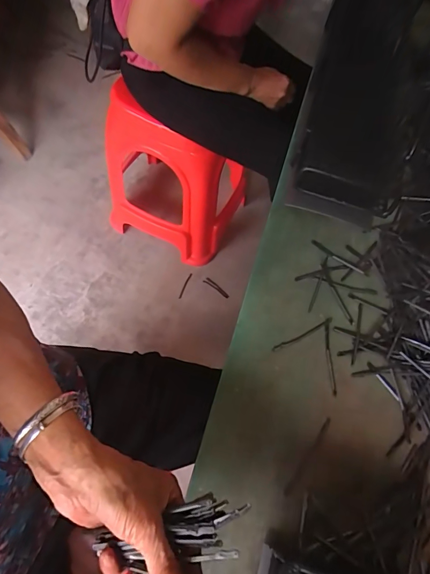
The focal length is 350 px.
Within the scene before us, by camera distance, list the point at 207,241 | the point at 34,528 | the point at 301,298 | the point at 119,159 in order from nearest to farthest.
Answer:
the point at 34,528 < the point at 301,298 < the point at 119,159 < the point at 207,241

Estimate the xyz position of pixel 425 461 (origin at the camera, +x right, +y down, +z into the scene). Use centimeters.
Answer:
(25.0, 20.7, 41.5)

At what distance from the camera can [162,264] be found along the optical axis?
3.813ft

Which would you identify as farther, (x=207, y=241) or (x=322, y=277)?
(x=207, y=241)

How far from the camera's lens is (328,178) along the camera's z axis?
0.483 meters

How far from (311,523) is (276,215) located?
1.316ft

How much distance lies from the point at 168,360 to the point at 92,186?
0.981m

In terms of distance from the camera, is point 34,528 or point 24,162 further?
point 24,162

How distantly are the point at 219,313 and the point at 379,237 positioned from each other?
2.016 ft

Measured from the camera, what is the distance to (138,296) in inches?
43.91

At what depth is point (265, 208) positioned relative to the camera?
4.146 ft

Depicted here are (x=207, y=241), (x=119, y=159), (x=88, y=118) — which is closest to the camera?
(x=119, y=159)

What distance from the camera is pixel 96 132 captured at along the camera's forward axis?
1.408 meters

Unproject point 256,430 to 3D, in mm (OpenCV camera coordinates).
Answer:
(49, 170, 414)

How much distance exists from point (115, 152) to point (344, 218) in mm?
685

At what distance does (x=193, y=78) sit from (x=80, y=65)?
1.163 m

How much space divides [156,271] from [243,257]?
0.294 meters

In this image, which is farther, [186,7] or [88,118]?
[88,118]

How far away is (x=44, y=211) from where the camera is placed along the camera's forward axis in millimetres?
1235

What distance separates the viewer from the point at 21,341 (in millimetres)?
308

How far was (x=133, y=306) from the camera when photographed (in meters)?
1.096

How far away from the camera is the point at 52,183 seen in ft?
4.332

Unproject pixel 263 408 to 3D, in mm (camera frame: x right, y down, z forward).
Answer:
(59, 148, 425)
